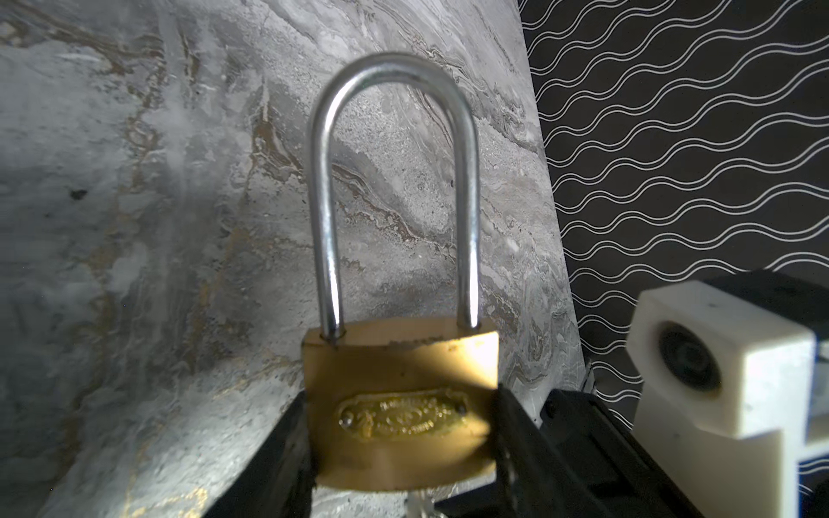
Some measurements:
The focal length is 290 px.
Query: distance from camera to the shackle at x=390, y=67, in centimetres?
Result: 7.1cm
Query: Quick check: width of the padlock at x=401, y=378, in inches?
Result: 1.7in
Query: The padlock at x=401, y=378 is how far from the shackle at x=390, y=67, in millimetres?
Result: 75mm
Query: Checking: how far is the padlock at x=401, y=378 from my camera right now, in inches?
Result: 3.1in
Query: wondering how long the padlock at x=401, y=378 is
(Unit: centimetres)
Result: 10.9cm
